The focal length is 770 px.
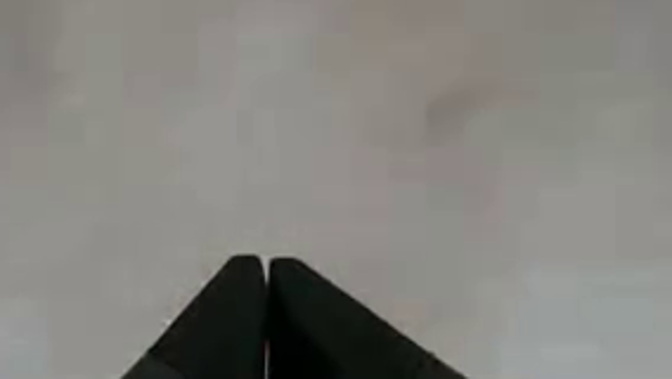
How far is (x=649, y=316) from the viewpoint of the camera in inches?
8.60

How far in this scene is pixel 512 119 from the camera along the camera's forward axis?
0.21m

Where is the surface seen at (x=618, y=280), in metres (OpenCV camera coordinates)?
(0.073, 0.024, 0.217)

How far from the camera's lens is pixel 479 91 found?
8.20 inches

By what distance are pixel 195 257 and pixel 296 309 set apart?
102 mm

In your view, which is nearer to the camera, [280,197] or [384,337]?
[384,337]

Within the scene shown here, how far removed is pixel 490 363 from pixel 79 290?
0.11 metres

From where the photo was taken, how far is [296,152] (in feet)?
0.64

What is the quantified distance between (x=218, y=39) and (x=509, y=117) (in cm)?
7.9

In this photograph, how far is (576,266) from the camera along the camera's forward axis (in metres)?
0.21

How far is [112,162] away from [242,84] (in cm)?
3.8

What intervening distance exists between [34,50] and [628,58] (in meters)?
0.16

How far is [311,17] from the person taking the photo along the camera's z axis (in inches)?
7.74

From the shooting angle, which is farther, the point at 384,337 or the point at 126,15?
the point at 126,15

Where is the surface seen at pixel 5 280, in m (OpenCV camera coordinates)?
(-0.079, 0.022, 0.174)

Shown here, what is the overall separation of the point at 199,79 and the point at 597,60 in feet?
0.35

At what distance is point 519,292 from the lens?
20.9cm

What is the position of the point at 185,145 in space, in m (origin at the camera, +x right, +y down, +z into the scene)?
(-0.037, -0.011, 0.187)

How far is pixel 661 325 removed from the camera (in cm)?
21.9

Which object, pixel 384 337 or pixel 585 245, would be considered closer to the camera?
pixel 384 337

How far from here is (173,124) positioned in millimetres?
186
